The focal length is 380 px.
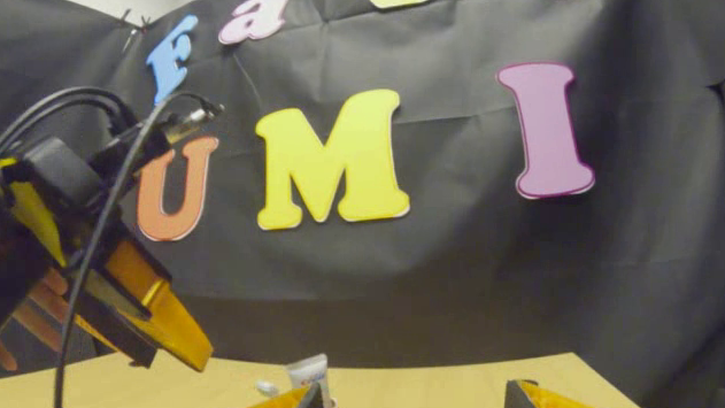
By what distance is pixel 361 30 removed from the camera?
862mm

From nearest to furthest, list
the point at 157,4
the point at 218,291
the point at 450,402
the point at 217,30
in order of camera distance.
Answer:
the point at 450,402
the point at 218,291
the point at 217,30
the point at 157,4

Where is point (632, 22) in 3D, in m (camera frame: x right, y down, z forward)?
(0.581, -0.488, 0.563)

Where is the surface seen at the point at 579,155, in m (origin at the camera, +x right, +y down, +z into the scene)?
(0.391, -0.107, 0.583)

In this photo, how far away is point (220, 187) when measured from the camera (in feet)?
2.889

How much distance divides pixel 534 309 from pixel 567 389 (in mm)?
193

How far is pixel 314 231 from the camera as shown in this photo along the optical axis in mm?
762

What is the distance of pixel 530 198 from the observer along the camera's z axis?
608mm

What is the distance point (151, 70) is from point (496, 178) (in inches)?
51.88

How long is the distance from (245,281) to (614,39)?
1011 millimetres

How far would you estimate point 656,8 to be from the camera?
1.757 ft

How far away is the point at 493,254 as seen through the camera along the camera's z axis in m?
0.626

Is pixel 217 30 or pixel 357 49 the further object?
pixel 217 30

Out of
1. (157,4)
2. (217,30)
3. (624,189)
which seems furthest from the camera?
(157,4)

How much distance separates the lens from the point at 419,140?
0.723m

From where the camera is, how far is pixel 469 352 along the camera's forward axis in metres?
0.620

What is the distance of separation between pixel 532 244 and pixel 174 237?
86.9cm

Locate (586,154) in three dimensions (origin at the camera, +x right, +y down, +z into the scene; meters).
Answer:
(0.405, -0.110, 0.579)

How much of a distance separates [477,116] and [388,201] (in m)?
0.259

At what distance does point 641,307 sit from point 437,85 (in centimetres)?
65.7

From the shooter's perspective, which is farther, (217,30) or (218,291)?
(217,30)

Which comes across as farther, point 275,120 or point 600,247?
point 275,120

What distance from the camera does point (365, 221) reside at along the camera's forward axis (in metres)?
0.730
